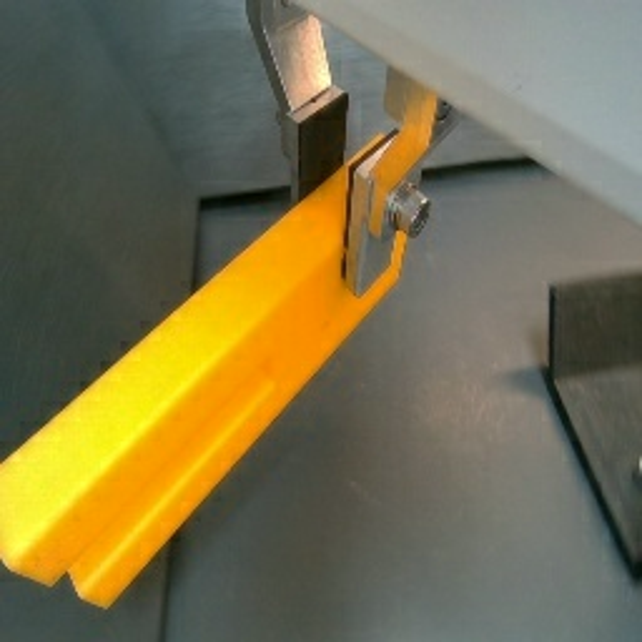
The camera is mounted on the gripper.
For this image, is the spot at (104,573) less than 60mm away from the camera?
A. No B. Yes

A

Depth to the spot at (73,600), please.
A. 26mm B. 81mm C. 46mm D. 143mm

D

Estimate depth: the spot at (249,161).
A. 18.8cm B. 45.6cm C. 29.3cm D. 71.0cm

C

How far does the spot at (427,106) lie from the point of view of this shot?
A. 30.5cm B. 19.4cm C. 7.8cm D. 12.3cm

D

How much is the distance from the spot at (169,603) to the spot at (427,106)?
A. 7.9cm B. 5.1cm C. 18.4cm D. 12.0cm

C

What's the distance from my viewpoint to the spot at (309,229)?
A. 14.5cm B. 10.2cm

A

